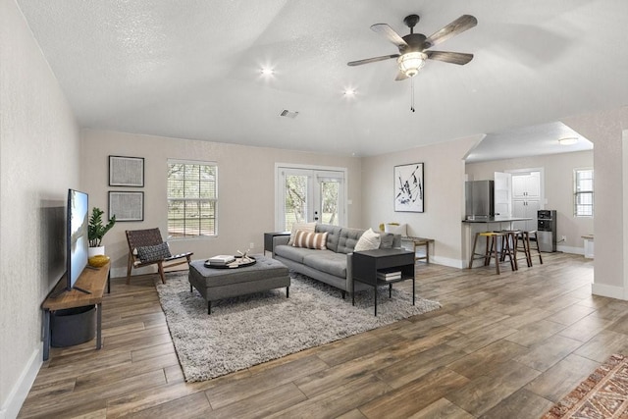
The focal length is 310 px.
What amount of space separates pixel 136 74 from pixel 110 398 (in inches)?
113

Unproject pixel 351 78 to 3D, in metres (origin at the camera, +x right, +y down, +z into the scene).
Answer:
(0.51, -1.76, 4.23)

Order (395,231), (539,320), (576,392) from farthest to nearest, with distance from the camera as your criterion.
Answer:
(395,231) > (539,320) > (576,392)

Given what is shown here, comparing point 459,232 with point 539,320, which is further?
point 459,232

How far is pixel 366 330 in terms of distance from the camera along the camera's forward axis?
2.98m

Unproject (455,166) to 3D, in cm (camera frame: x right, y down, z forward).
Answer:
(261, -79, 578)

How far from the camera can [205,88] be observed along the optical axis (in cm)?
434

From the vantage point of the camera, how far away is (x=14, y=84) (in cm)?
187

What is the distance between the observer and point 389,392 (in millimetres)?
2037

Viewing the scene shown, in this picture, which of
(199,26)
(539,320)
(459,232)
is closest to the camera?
(199,26)

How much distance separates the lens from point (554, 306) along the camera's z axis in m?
3.65

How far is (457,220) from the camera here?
5770mm

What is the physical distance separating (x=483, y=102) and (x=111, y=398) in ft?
17.0

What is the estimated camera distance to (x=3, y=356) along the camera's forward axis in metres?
1.65

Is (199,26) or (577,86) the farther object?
(577,86)

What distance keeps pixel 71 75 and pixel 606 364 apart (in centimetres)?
507

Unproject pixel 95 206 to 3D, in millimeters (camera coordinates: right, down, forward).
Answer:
(-3431, -46, 4938)

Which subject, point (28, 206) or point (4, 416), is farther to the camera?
point (28, 206)

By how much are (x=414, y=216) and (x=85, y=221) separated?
559cm

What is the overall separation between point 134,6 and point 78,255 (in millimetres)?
2146

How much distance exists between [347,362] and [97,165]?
4829 mm

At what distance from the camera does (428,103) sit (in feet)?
15.8

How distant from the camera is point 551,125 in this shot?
16.6 ft
